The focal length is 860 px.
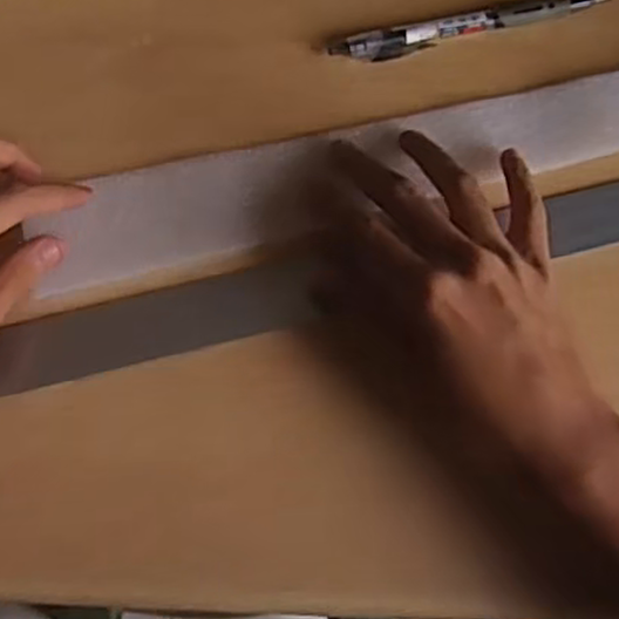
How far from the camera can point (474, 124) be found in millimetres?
416

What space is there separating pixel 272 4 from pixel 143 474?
23.8cm

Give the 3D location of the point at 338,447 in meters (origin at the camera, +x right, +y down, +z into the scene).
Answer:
(0.011, 0.054, 0.361)

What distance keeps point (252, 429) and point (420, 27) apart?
0.214 metres

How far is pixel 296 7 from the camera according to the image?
0.426 metres

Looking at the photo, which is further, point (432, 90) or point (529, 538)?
point (432, 90)

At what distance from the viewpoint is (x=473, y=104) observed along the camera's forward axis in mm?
421

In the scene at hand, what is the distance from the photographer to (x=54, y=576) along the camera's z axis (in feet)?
1.178

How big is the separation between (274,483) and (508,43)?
0.788ft

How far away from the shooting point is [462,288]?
343 millimetres

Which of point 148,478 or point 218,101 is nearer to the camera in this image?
point 148,478

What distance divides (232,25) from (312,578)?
0.262 m

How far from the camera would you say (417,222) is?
1.186 ft

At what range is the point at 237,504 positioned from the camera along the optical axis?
14.31 inches

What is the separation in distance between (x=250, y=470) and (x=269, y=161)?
13.9cm

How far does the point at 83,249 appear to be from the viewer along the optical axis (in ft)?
1.241

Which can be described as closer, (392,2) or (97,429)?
(97,429)

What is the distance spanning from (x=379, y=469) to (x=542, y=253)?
0.115 m

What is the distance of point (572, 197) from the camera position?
41.7cm

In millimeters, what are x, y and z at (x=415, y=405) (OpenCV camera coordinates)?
(42, 37, 355)

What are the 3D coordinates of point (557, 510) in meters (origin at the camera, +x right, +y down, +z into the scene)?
(0.092, 0.073, 0.343)
